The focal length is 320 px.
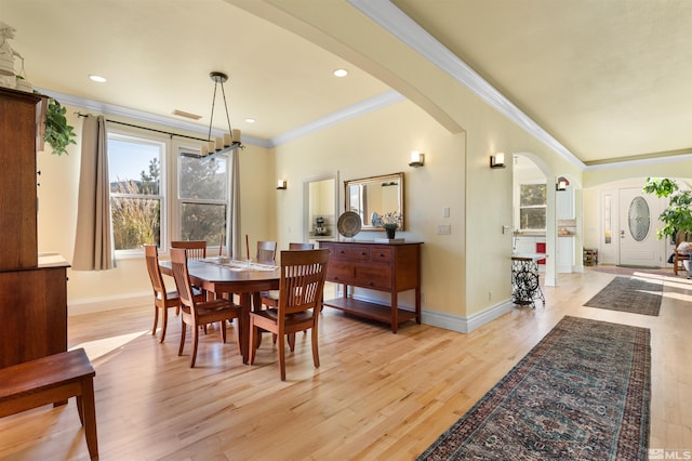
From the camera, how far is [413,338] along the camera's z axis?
335 cm

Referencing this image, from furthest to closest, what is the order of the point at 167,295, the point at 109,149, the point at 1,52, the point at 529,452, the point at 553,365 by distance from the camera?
the point at 109,149, the point at 167,295, the point at 553,365, the point at 1,52, the point at 529,452

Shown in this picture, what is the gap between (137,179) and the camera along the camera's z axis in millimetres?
4828

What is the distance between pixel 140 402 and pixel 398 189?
3.27 meters

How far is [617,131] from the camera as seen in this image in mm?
5402

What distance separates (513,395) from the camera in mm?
2193

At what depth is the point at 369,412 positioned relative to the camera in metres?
1.99

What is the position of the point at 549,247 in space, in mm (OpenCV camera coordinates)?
(4215, 347, 6590)

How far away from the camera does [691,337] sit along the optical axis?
3.34 meters

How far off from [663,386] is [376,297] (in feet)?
9.13

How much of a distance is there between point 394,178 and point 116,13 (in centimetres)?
310

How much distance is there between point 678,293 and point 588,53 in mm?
5126

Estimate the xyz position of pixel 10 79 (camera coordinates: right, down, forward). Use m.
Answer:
(-2.04, -0.92, 1.94)

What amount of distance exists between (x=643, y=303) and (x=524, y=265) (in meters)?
1.76

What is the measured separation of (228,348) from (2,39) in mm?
2727

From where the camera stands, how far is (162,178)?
16.5ft

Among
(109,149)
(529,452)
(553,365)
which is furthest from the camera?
(109,149)

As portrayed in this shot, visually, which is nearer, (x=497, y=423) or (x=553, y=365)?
(x=497, y=423)

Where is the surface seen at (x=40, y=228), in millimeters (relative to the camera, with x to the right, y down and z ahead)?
(-3879, -21, 4047)

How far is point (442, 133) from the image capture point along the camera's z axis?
3.66 metres

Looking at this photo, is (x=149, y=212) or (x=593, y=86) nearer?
(x=593, y=86)

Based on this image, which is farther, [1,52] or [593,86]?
[593,86]

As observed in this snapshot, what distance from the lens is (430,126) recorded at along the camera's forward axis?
12.3ft
